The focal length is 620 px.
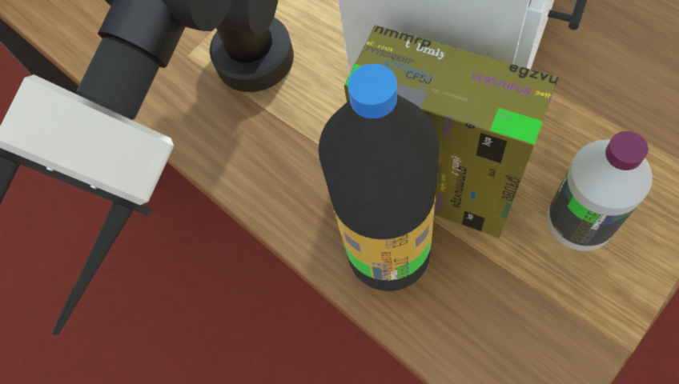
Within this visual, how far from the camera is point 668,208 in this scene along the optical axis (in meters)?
0.646

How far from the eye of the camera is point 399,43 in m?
0.520

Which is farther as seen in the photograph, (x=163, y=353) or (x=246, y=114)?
(x=163, y=353)

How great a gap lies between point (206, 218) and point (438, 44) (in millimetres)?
1169

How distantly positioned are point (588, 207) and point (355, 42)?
26.6 centimetres

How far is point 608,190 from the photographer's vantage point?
52.9cm

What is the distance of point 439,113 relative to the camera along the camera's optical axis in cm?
48.7

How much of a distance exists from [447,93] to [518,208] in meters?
0.221

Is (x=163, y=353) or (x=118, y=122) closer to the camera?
(x=118, y=122)

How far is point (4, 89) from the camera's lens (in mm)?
1835

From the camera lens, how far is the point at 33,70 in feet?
4.030

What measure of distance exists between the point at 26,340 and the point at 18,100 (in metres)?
1.246

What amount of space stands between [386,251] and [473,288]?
0.152 metres

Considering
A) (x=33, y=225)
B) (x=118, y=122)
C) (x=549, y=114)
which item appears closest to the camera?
(x=118, y=122)

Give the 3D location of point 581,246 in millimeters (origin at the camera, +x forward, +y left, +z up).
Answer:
(625, -245, -55)

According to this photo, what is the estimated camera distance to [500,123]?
1.568ft

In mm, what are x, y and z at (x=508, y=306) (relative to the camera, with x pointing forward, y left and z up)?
(622, -170, -115)

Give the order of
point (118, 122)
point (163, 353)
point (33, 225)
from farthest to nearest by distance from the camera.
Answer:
1. point (33, 225)
2. point (163, 353)
3. point (118, 122)

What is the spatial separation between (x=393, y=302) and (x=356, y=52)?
0.841 ft

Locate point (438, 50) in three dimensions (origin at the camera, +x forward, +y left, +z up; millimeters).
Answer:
(512, -82, 117)

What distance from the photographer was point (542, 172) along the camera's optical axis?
2.224ft

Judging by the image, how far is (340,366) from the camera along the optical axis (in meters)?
1.399
